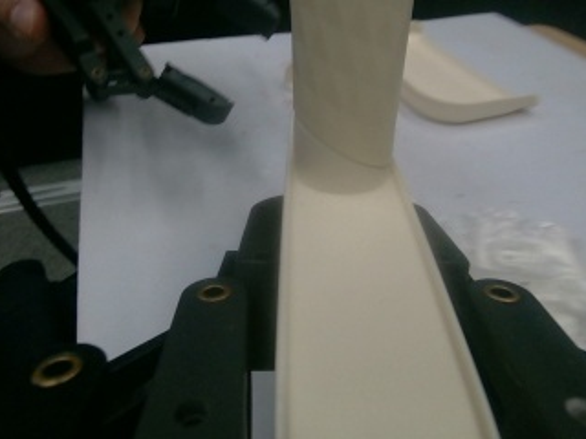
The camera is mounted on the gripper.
### Depth estimate for point [392, 355], please.
6.5cm

### Depth estimate for point [405, 171], please.
26.5cm

### Depth estimate for point [480, 359], please.
6.5cm

### Depth estimate for point [495, 161], please.
27.6cm

### Depth estimate for point [275, 99], please.
32.8cm

### Depth estimate for point [566, 289], please.
19.7cm

### How far is it from point [495, 161] over to point [480, 359]?
24.7cm

### Say how far point [275, 99] is from point [566, 289].
24.2cm

